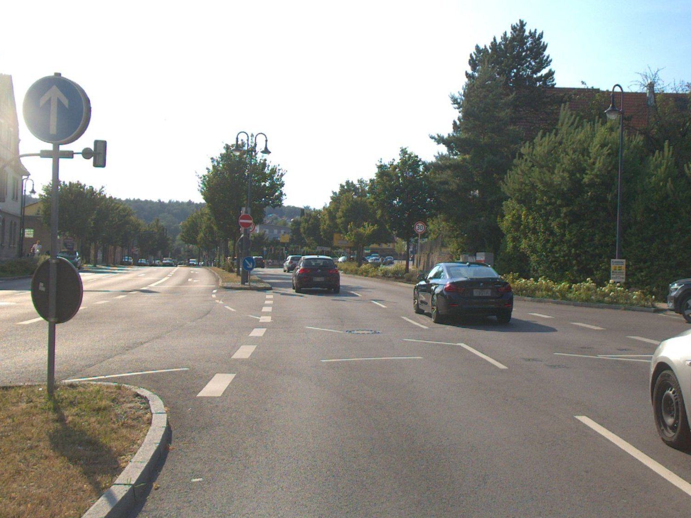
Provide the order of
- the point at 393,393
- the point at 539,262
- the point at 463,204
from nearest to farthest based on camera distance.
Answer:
the point at 393,393, the point at 539,262, the point at 463,204

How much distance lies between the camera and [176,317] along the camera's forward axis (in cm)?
1754

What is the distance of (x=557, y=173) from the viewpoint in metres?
27.8

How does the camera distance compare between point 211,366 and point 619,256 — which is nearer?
point 211,366

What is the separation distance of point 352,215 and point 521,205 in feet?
111

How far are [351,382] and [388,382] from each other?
1.52 ft

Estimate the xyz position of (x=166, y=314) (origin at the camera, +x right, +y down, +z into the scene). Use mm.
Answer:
(-4339, 1283, 18151)

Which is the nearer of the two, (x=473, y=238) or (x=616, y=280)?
(x=616, y=280)

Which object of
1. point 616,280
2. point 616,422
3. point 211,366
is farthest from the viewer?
point 616,280

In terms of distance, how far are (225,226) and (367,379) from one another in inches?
1795

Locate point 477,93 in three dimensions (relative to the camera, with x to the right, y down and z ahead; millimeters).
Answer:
(7535, -8998, 41789)

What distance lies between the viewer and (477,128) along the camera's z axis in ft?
138

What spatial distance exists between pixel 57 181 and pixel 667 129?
1967 inches

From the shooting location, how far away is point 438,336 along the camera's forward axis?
549 inches

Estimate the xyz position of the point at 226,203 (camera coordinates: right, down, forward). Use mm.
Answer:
(-6874, -3076, 43007)

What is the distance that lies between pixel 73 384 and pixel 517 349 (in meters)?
7.03

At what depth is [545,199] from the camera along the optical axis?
30.0m

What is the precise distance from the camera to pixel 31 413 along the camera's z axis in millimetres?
6615

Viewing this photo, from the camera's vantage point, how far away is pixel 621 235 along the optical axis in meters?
24.0

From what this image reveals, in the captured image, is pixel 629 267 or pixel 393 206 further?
pixel 393 206

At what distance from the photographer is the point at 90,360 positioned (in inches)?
414

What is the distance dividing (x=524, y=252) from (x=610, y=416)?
26.2 m

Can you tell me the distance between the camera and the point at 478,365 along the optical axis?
406 inches
